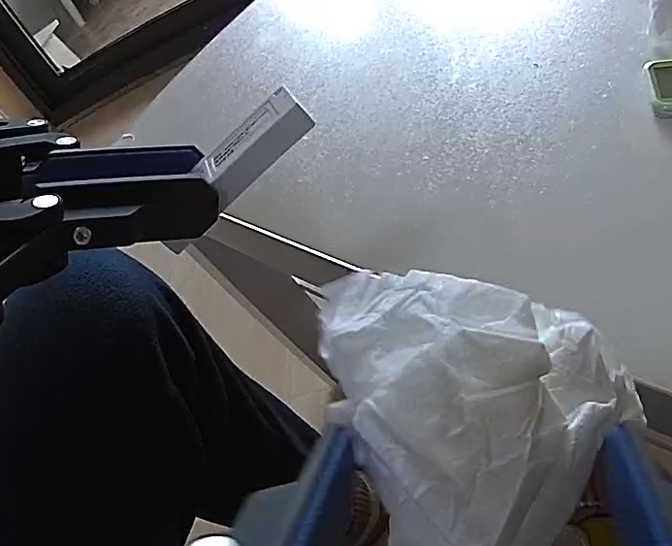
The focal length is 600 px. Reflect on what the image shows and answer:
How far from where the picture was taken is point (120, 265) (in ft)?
1.05

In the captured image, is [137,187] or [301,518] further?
[137,187]

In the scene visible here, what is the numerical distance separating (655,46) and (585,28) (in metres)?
0.05

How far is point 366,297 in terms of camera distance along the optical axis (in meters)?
0.13

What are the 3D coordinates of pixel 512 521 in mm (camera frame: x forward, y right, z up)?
(107, 33, -49)

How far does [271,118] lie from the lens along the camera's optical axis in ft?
0.55

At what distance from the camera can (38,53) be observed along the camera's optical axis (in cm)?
159.6

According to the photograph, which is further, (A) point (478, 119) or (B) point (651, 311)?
(A) point (478, 119)

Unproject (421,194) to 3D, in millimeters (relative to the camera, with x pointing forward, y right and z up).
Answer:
(290, 41, 39)

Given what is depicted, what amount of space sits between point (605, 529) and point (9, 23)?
6.148ft

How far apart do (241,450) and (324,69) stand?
26.0 centimetres

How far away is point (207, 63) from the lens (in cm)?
48.3

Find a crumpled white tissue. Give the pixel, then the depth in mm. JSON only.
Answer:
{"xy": [482, 415], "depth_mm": 112}

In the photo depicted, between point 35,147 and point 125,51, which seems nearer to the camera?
point 35,147

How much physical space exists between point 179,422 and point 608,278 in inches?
9.13

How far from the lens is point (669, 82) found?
252 mm

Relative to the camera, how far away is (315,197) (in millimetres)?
324

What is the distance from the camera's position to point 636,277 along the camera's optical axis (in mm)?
215
